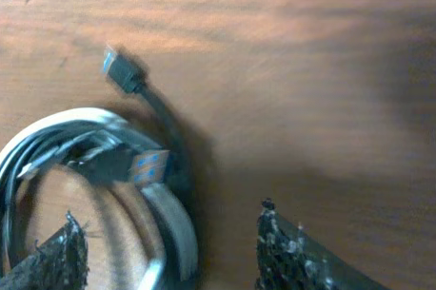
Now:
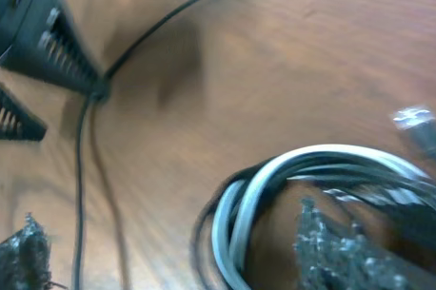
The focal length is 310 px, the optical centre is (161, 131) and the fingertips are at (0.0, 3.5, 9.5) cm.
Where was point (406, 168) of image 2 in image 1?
[100, 116]
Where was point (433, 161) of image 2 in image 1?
[132, 92]
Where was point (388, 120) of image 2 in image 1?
[100, 70]
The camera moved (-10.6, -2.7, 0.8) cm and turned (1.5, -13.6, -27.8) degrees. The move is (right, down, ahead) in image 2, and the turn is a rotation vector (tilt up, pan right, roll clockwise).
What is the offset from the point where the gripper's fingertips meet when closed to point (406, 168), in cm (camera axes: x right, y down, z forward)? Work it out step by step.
Match in image 1: (100, 116)
Lens distortion: small
Corrected for the turn = (100, 116) rotated by (-1.5, 13.6, 27.8) degrees = (183, 115)
Disparity in x = 183 - 406 = -223 px
Pixels from centre = 183 - 161 = 22 px
Depth = (focal length · move right - pixels from centre · move ahead) / disparity = (310 · (-10.6) - 22 · 0.8) / (-223) = (-3286 - 17.6) / (-223) = -3303.6 / (-223) = 14.8 cm
Right of the camera = (x - centre x) · depth / focal length = (406 - 161) · 14.8 / 310 = 11.7 cm
Down from the camera = (y - centre y) · depth / focal length = (168 - 131) · 14.8 / 310 = 1.8 cm
Offset = (right, down, depth) - fingertips = (11.7, 1.8, 14.8) - (0.0, 3.5, 9.5) = (11.7, -1.7, 5.3) cm
Is that point where the fingertips would close? no
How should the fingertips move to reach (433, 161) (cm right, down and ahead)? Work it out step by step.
Match in image 1: (132, 92)
Lens distortion: small
Corrected for the turn = (132, 92) rotated by (-1.5, 13.6, 27.8) degrees = (223, 108)
Disparity in x = 223 - 433 = -210 px
Pixels from centre = 223 - 161 = 62 px
Depth = (focal length · move right - pixels from centre · move ahead) / disparity = (310 · (-10.6) - 62 · 0.8) / (-210) = (-3286 - 49.6) / (-210) = -3335.6 / (-210) = 15.9 cm
Right of the camera ≈ 14.1 cm
Down from the camera ≈ 1.5 cm
Offset = (right, down, depth) - fingertips = (14.1, 1.5, 15.9) - (0.0, 3.5, 9.5) = (14.1, -2.0, 6.4) cm
Is that point where the fingertips would close? no
